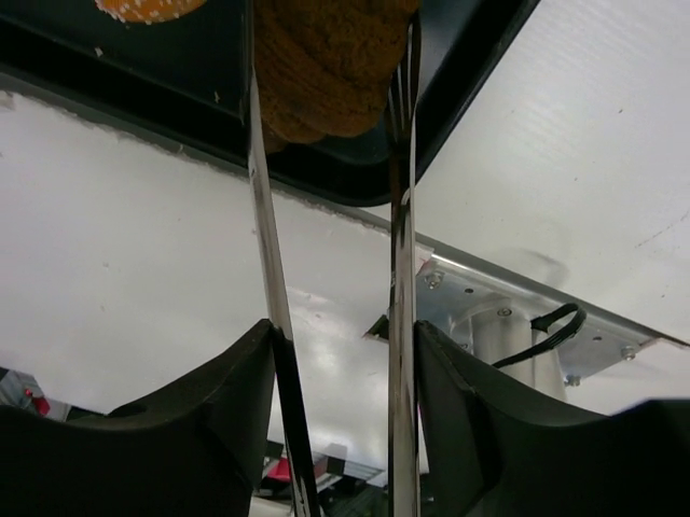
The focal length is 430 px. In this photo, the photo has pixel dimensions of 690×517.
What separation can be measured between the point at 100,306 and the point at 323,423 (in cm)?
32.2

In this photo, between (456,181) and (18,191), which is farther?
(18,191)

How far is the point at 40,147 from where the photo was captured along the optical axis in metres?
0.274

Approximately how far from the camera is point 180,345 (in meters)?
0.464

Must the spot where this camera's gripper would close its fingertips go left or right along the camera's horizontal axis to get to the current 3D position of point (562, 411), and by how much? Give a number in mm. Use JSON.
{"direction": "right", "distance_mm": 36}

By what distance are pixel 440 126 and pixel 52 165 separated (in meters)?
0.259

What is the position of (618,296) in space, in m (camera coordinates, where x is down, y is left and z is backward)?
(0.024, -0.197, -0.312)

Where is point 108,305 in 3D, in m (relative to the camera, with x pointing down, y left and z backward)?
(0.041, 0.243, -0.419)

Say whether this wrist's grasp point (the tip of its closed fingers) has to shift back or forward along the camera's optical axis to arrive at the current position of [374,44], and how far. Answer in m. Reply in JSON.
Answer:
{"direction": "forward", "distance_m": 0.025}

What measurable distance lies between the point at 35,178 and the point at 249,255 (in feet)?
0.518

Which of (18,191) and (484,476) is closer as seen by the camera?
(484,476)

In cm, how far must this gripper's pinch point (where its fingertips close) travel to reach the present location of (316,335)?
26.3

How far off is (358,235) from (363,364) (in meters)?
0.188

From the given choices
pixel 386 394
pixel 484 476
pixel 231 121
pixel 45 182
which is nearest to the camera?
pixel 484 476

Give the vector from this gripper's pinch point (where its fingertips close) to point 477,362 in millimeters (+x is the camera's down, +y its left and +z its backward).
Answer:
(2, -32, 48)

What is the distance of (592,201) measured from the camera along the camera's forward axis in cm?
25.2

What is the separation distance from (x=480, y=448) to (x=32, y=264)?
17.49 inches

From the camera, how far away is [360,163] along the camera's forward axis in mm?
254

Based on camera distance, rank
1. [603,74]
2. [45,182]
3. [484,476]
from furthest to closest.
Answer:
[45,182] → [603,74] → [484,476]

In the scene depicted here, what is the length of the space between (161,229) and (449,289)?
0.728 feet

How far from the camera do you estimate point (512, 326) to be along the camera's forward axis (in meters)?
0.313

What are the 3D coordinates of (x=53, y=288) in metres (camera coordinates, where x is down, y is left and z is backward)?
(0.024, 0.293, -0.410)

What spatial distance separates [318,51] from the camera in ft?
0.575

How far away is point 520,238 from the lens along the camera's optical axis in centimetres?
28.3

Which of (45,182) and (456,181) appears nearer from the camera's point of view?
(456,181)

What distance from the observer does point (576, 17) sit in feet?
0.593

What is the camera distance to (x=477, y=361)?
102 mm
